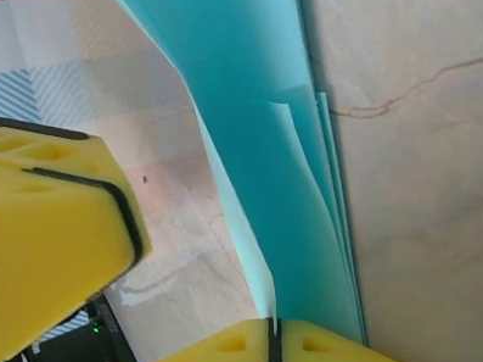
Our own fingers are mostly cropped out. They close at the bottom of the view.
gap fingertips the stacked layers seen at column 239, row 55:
0.06 m
